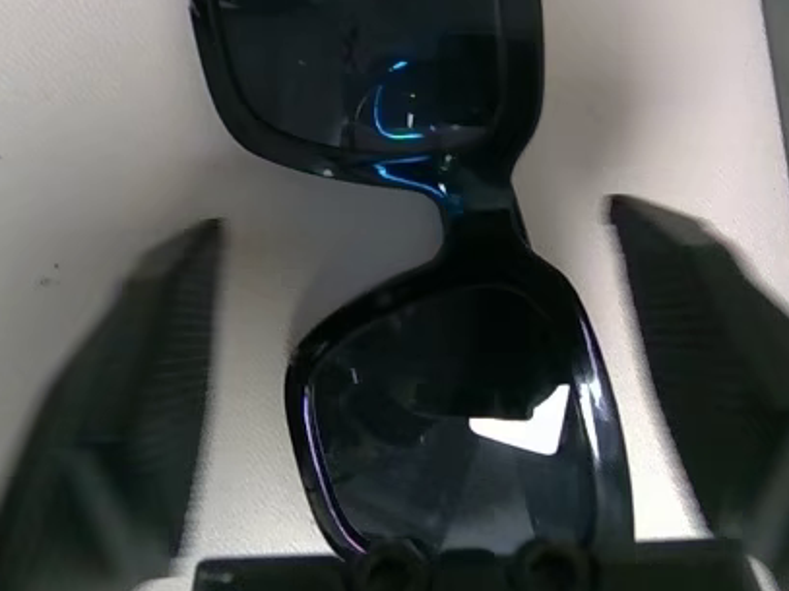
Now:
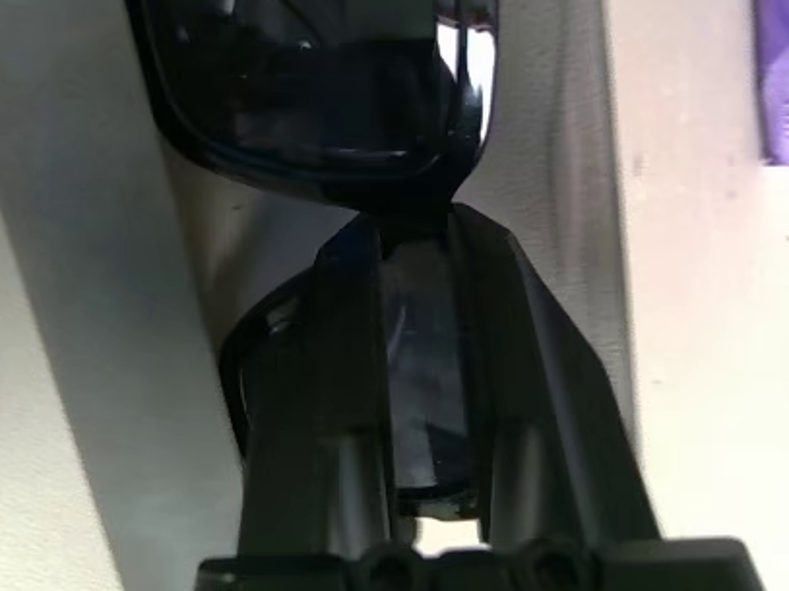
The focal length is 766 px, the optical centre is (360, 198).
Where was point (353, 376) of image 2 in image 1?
on the gripper
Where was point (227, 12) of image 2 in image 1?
moved
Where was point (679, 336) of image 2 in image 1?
out of view
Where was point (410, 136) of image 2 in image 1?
moved
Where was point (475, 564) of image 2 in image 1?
on the gripper
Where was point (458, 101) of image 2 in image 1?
moved
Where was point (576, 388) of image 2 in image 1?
on the gripper
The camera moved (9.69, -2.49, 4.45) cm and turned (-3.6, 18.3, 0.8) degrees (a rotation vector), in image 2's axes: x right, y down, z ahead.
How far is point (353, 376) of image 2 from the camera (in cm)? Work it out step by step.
Match in image 1: it moves with the camera, so can't triangulate
Depth by eye ≈ 8.9 cm
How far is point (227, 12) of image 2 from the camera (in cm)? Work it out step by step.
Match in image 1: it moved, so can't triangulate
Depth by eye ≈ 10.9 cm
